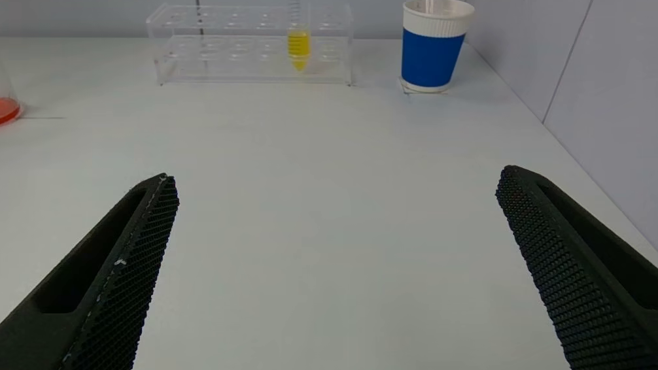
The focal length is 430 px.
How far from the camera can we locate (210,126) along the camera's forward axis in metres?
0.433

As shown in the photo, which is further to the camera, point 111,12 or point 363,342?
point 111,12

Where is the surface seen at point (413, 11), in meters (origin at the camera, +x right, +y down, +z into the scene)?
(0.089, -0.184, 0.464)

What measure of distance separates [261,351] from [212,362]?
2.7 centimetres

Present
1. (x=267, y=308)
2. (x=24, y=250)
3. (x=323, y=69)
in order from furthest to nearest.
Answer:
1. (x=323, y=69)
2. (x=24, y=250)
3. (x=267, y=308)

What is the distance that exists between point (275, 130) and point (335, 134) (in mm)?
61

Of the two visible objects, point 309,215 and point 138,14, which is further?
point 138,14

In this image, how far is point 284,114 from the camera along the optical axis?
18.13 inches

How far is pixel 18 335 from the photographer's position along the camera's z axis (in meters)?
0.067

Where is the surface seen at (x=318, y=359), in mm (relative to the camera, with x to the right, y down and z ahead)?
(-6, 96, 231)

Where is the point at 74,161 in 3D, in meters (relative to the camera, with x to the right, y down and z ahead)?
(-0.231, -0.022, 0.374)

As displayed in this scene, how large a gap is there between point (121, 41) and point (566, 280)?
2.262ft

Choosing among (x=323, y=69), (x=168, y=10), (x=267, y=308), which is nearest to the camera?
(x=267, y=308)

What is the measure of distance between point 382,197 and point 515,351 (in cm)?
15.1

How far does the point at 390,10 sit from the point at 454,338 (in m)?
0.550

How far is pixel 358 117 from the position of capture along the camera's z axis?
1.514 ft

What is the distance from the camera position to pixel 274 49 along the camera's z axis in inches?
20.96

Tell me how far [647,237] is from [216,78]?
458 millimetres

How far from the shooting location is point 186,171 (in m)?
0.368

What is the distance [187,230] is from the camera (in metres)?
0.308

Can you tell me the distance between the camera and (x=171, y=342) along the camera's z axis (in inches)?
9.20

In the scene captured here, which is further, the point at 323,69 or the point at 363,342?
the point at 323,69

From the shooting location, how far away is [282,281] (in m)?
0.275
